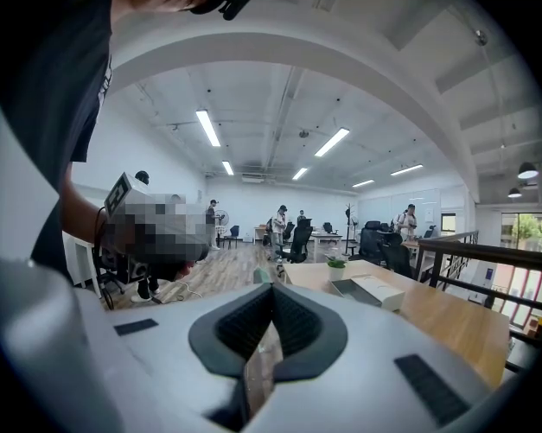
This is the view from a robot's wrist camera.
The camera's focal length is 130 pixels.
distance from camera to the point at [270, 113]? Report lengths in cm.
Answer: The point at [270, 113] sits about 256 cm away.
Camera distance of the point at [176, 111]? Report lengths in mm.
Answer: That's 2096 mm.
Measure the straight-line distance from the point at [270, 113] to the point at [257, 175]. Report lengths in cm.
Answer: The distance is about 317 cm.
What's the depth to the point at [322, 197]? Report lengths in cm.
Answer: Depth: 592 cm.
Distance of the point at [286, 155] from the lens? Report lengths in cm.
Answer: Depth: 468 cm.
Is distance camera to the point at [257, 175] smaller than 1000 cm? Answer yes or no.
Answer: Yes
